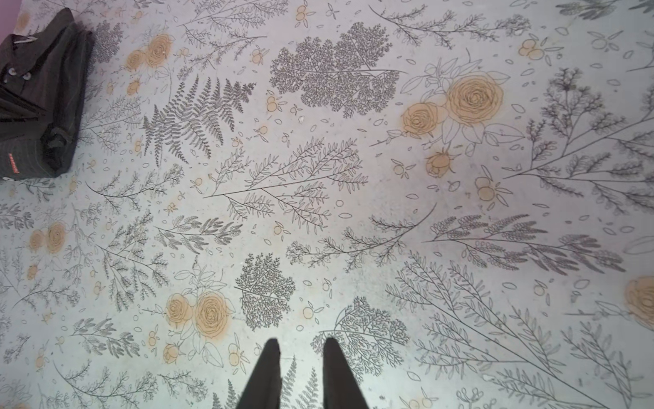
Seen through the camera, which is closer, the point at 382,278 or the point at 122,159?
the point at 382,278

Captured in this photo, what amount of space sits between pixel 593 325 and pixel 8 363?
1.982 feet

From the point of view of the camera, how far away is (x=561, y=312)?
0.20m

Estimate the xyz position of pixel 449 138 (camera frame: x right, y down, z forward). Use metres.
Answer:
(0.098, -0.051, 0.236)

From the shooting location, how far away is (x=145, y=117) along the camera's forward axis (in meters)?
0.33

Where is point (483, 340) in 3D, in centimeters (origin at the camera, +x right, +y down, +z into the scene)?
(10.7, 8.8, 20.9)

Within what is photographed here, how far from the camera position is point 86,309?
12.13 inches

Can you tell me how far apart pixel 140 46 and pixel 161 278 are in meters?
0.30

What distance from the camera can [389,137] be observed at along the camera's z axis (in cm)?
24.8

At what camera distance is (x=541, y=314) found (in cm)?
20.3

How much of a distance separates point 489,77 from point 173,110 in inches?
12.90

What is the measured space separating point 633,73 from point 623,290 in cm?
14.0

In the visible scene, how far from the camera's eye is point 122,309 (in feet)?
0.97

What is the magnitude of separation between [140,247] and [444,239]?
0.31 metres

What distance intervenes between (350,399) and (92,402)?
372 millimetres

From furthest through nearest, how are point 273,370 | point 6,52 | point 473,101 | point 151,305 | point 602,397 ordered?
point 6,52 > point 151,305 > point 473,101 > point 602,397 > point 273,370

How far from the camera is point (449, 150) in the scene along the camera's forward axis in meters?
0.23

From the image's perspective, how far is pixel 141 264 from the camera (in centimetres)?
29.7

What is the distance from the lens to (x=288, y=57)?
0.29 metres

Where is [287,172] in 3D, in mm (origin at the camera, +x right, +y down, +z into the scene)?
(-39, -29, 268)

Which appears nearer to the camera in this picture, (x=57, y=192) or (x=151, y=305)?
(x=151, y=305)

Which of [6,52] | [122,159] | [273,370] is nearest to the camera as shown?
[273,370]

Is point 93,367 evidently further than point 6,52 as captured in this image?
No
